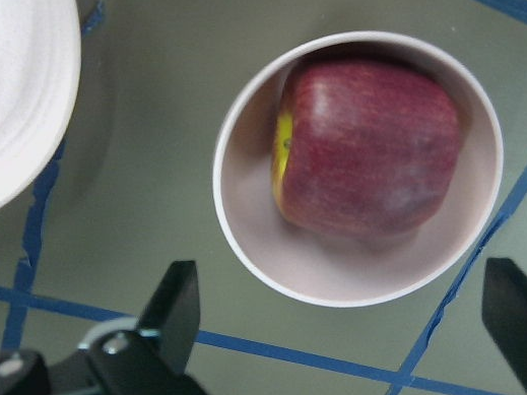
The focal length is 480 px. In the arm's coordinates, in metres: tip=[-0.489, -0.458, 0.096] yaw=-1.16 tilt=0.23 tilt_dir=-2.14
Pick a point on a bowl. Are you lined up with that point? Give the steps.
Bowl: pixel (315, 269)
Spot straight below the gripper: (323, 220)
Offset right in the image: about -0.002 m
Offset up in the image: about -0.039 m
Image right, in the arm's axes = (cos(yaw), sin(yaw)) = (cos(-1.16), sin(-1.16)) = (0.399, -0.917)
Image up, in the arm's axes = (-sin(yaw), cos(yaw)) = (0.917, 0.399)
Move = offset right * image right + offset up * image up = -0.002 * (0.399, -0.917) + (-0.039) * (0.917, 0.399) = (-0.037, -0.014) m
Target = tip + move = (-0.489, -0.458) + (-0.037, -0.014) = (-0.526, -0.472) m
Distance to move = sqrt((-0.037)^2 + (-0.014)^2) = 0.040 m
Lined up (within 0.02 m)? 0.040 >= 0.02, so no
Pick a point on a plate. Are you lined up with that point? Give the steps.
Plate: pixel (24, 10)
Spot straight below the gripper: (323, 220)
Offset right in the image: about -0.118 m
Offset up in the image: about 0.082 m
Image right, in the arm's axes = (cos(yaw), sin(yaw)) = (cos(-1.16), sin(-1.16)) = (0.399, -0.917)
Image up, in the arm's axes = (-sin(yaw), cos(yaw)) = (0.917, 0.399)
Move = offset right * image right + offset up * image up = -0.118 * (0.399, -0.917) + 0.082 * (0.917, 0.399) = (0.028, 0.141) m
Target = tip + move = (-0.489, -0.458) + (0.028, 0.141) = (-0.461, -0.317) m
Distance to move = sqrt(0.028^2 + 0.141^2) = 0.144 m
Lined up (within 0.02 m)? 0.144 >= 0.02, so no
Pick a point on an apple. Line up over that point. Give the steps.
Apple: pixel (368, 135)
Spot straight below the gripper: (323, 220)
Offset right in the image: about 0.018 m
Offset up in the image: about 0.035 m
Image right, in the arm's axes = (cos(yaw), sin(yaw)) = (cos(-1.16), sin(-1.16)) = (0.399, -0.917)
Image up, in the arm's axes = (-sin(yaw), cos(yaw)) = (0.917, 0.399)
Move = offset right * image right + offset up * image up = 0.018 * (0.399, -0.917) + 0.035 * (0.917, 0.399) = (0.039, -0.003) m
Target = tip + move = (-0.489, -0.458) + (0.039, -0.003) = (-0.450, -0.461) m
Distance to move = sqrt(0.039^2 + (-0.003)^2) = 0.039 m
Lined up before moving (within 0.02 m)? 0.039 >= 0.02, so no
